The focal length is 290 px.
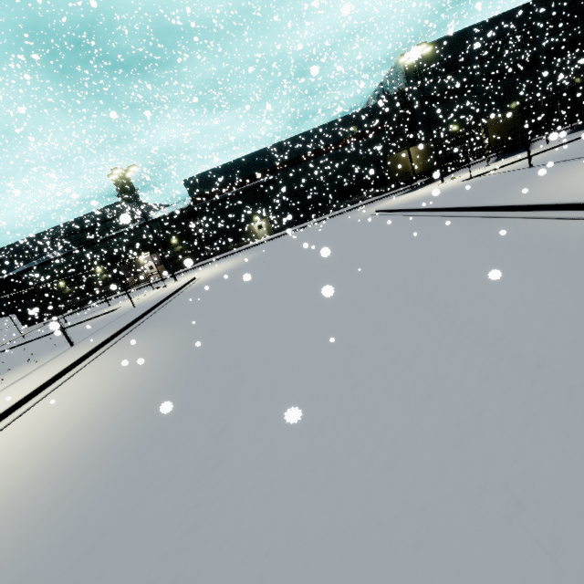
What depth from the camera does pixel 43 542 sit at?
328cm

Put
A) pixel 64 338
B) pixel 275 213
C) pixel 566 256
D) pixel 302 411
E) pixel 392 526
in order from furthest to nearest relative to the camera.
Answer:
pixel 275 213 > pixel 64 338 > pixel 566 256 > pixel 302 411 > pixel 392 526

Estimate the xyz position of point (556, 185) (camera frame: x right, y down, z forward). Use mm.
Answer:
(8446, -3399, 9336)

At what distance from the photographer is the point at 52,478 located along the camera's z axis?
4418 millimetres

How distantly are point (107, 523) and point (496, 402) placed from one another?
432 cm

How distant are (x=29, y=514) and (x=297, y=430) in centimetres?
372

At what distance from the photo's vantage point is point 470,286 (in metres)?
5.44

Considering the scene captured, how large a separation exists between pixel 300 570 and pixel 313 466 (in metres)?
0.87

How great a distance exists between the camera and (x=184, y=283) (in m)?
21.5

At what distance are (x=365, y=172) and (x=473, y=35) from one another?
19.7 metres

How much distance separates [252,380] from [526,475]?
148 inches

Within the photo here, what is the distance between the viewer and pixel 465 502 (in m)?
2.19

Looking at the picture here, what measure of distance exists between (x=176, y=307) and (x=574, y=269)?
577 inches

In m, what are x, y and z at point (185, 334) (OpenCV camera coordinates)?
(-3.42, 1.36, 9.38)

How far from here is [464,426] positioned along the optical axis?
2.77 m

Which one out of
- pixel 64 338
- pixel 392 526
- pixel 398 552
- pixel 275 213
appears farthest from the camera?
pixel 275 213

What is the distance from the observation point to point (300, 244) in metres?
21.4

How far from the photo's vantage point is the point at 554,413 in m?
2.58

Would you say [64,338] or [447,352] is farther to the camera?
[64,338]

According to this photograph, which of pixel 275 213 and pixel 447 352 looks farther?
pixel 275 213

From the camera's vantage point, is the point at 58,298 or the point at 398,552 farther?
the point at 58,298

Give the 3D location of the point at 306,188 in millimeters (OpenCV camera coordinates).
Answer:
(1965, -14387, 40562)

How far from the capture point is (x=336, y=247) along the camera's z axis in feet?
47.9
